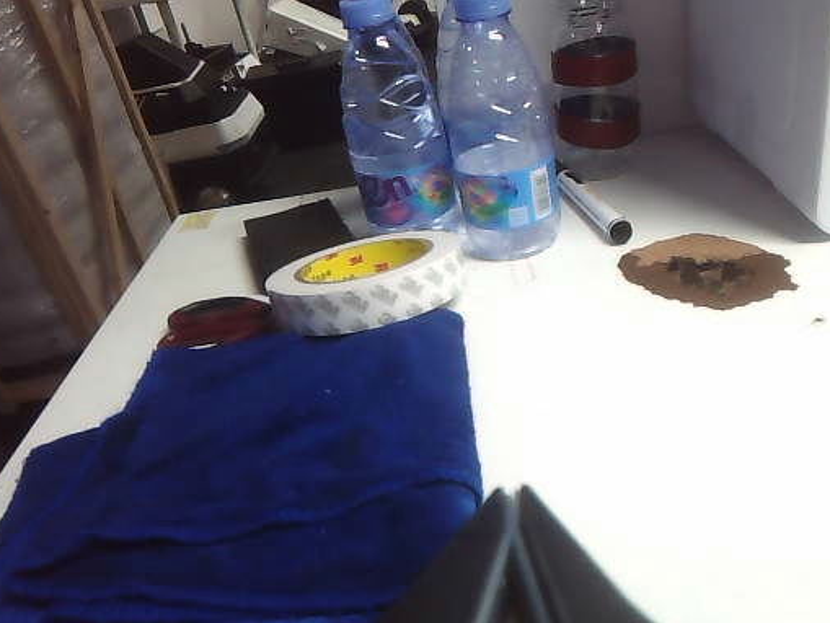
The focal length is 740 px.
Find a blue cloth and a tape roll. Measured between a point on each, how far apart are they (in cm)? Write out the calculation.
Blue cloth: at (245, 490), depth ≈ 30.1 cm
Tape roll: at (364, 282), depth ≈ 39.7 cm
Difference across the image ≈ 9.4 cm
Depth difference = 39.7 - 30.1 = 9.6 cm
Total distance = √(difference across the image² + depth difference²) = √(9.4² + 9.6²) = 13.4 cm
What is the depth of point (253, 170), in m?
2.34
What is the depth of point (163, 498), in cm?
30.1
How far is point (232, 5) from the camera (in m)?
3.20
